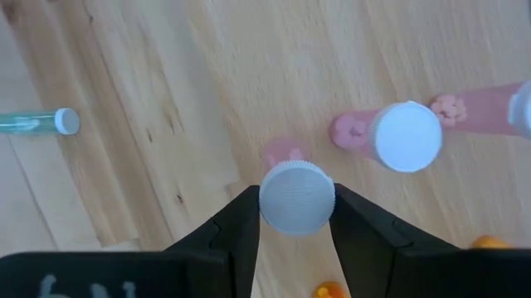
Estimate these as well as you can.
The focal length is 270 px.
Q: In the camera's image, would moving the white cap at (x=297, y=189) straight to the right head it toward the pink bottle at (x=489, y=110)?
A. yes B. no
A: A. yes
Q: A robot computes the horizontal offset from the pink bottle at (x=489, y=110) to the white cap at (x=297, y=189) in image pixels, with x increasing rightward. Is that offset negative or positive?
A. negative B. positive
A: A. negative
